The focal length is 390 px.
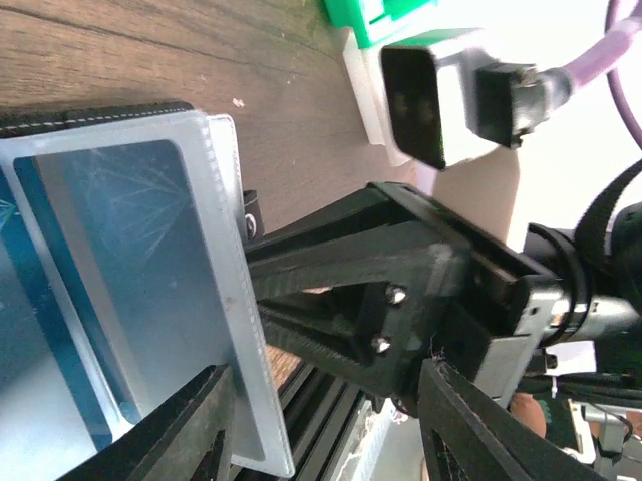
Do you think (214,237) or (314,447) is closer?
(214,237)

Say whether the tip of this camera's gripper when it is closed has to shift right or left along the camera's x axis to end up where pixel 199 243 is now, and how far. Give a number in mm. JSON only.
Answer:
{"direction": "left", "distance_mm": 26}

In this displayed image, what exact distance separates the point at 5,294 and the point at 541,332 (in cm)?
14.7

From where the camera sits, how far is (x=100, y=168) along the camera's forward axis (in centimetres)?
8.3

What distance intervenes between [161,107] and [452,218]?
0.118 meters

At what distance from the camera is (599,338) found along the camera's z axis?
0.583ft

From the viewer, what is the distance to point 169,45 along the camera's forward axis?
15.2 centimetres

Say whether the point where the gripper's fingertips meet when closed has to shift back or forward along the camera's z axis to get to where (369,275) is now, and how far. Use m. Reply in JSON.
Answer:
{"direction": "forward", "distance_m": 0.031}

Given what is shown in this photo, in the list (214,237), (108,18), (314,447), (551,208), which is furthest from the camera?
(551,208)

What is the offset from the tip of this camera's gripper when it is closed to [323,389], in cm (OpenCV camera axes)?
(-0.2, 7.0, 18.9)

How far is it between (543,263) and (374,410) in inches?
10.21

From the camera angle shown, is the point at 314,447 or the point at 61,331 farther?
the point at 314,447

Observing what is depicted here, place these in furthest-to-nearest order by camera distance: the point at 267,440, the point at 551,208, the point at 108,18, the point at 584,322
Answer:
the point at 551,208, the point at 584,322, the point at 108,18, the point at 267,440

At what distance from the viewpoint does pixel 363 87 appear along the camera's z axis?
33.2cm

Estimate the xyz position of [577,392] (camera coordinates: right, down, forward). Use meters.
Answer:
(0.418, 0.246, 0.644)

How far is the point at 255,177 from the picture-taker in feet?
0.678

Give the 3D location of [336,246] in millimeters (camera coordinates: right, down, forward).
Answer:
(4, 1, 133)

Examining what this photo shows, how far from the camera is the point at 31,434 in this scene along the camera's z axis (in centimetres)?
9.3

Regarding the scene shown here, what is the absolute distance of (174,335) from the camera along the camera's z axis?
0.312 feet

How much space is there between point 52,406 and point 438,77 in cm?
13.9

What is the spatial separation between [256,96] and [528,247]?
153 mm

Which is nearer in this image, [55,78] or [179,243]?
[179,243]

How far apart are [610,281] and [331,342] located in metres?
0.122

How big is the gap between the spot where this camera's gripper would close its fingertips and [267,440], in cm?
2.2

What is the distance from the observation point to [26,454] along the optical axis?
3.62 inches

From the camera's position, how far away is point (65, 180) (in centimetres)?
8.9

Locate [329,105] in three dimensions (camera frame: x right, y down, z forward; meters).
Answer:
(0.003, -0.107, 0.303)
